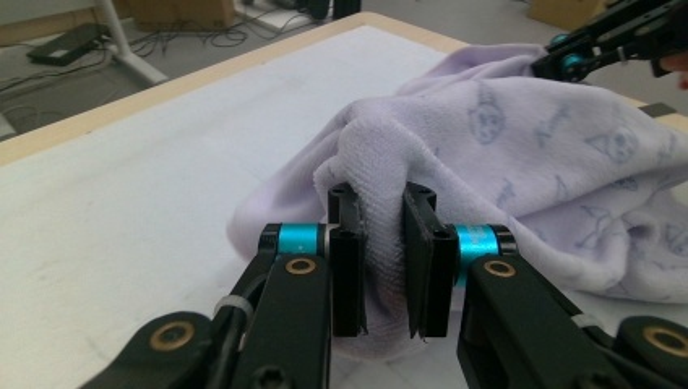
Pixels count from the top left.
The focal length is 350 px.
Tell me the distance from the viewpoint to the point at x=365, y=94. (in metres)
Roughly 0.383 metres from the viewpoint.
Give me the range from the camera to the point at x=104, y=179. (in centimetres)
Around 27.7 centimetres.
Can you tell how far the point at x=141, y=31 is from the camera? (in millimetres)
The depth is 2029 millimetres.
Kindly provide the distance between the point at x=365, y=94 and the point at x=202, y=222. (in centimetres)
Close to 22.3 centimetres.
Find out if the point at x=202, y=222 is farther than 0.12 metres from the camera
yes
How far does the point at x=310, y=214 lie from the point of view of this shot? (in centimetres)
The depth is 16.3 centimetres.
